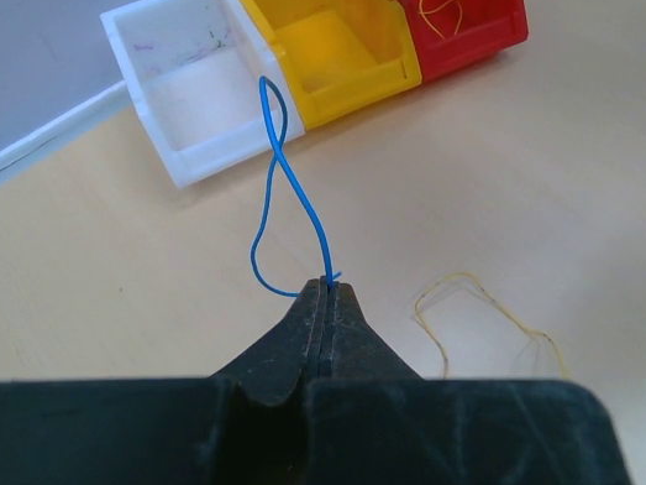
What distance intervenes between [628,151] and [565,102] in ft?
0.245

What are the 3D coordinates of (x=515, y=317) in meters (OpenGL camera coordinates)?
(0.146, -0.056, -0.357)

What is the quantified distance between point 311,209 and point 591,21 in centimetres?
37.0

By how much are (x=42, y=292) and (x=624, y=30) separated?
2.007 feet

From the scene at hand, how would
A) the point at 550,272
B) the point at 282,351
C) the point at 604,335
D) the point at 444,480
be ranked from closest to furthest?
the point at 444,480, the point at 282,351, the point at 604,335, the point at 550,272

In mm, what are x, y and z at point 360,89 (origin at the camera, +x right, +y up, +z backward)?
(33, 134, -422)

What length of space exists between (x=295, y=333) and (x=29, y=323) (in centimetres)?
37.8

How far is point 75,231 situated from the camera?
0.434 meters

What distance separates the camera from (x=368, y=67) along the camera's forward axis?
0.487m

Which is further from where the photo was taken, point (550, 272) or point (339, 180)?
point (339, 180)

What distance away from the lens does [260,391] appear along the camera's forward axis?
0.069 meters

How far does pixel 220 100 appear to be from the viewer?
485mm

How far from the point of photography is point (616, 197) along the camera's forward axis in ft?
1.293

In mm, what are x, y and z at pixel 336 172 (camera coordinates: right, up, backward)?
(13, 63, -434)

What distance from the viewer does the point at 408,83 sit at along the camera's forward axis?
432 millimetres

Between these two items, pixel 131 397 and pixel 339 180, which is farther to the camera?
pixel 339 180

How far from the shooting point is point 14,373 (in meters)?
0.379

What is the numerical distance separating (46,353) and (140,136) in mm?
215

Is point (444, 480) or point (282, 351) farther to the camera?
point (282, 351)

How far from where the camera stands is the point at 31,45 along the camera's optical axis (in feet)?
1.452

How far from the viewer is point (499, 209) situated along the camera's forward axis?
1.315ft

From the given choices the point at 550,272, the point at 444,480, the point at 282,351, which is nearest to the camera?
the point at 444,480

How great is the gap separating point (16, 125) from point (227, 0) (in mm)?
240
